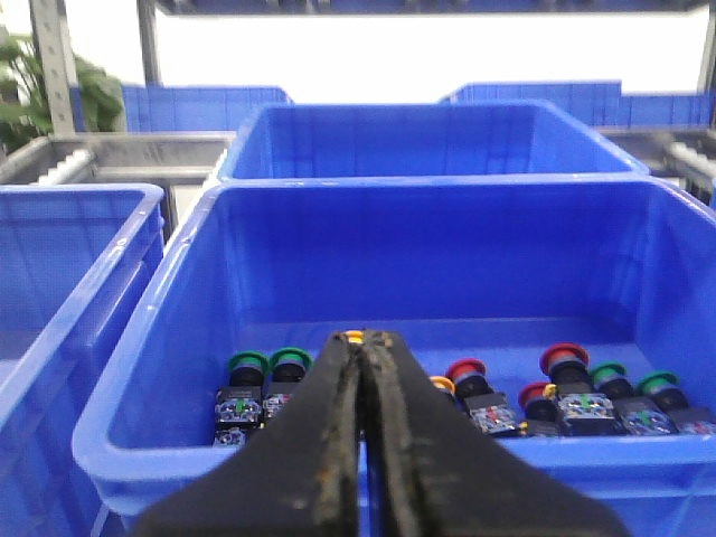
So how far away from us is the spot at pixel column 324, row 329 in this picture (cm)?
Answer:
Approximately 56.6 cm.
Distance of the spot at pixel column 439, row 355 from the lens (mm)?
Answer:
Depth: 537 mm.
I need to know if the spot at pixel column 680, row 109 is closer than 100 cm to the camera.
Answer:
no
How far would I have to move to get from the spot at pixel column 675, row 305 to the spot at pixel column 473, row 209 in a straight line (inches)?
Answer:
Straight line: 7.5 in.
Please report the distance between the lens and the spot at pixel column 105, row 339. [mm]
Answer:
Maybe 358 mm.
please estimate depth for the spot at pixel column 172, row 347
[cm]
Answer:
Depth: 34.9 cm.
